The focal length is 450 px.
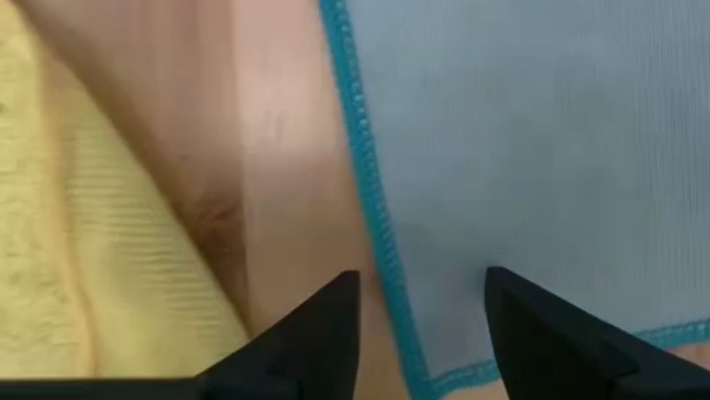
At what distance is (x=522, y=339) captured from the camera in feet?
0.268

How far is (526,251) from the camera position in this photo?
0.344 feet

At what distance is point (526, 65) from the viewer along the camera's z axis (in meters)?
0.096

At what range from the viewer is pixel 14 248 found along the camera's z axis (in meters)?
0.115

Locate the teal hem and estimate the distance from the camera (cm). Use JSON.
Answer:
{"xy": [373, 220], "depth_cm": 10.7}

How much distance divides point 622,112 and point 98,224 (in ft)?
0.393

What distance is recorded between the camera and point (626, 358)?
0.060m

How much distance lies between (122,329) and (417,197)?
0.251ft

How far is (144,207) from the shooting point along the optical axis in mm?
105

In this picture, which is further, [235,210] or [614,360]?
[235,210]

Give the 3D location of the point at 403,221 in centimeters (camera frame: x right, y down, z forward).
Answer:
(1.1, 0.5, 10.6)

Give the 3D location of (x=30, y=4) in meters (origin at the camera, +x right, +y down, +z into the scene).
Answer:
(-0.073, -0.044, 0.106)

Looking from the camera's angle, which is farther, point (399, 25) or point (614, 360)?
point (399, 25)

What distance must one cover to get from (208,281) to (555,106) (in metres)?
0.088

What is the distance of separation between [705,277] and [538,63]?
64 millimetres

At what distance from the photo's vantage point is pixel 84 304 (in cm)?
11.1

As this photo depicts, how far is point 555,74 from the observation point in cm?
9.6
